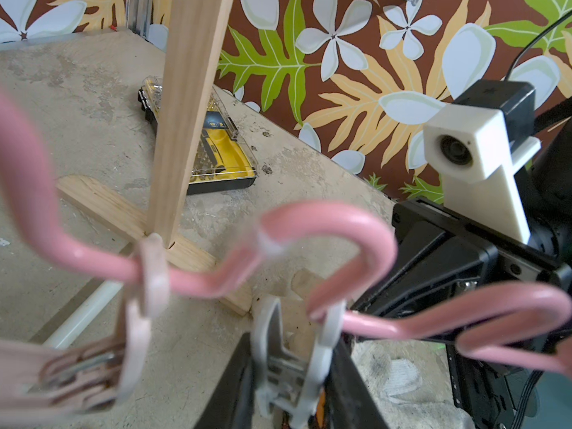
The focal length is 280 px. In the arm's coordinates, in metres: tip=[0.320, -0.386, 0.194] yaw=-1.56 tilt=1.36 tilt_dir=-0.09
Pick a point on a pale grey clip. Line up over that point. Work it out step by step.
Pale grey clip: pixel (275, 371)
Spot straight below the gripper: (292, 346)
Error right in the picture ~ -0.008 m
Error up in the picture ~ -0.010 m
Picture right, in the arm's axes = (cos(yaw), sin(yaw)) = (cos(-1.56), sin(-1.56)) = (0.011, -1.000)
Picture up, in the arm's axes = (-sin(yaw), cos(yaw)) = (1.000, 0.011)
Move = error right * picture right + error up * picture up = -0.008 * (0.011, -1.000) + (-0.010) * (1.000, 0.011) = (-0.010, 0.008) m
Target = tip + move = (0.320, -0.386) + (-0.010, 0.008) = (0.310, -0.378) m
Distance to move = sqrt((-0.010)**2 + 0.008**2) = 0.013 m
Lined up to begin with (within 0.02 m)? 0.013 < 0.02, so yes
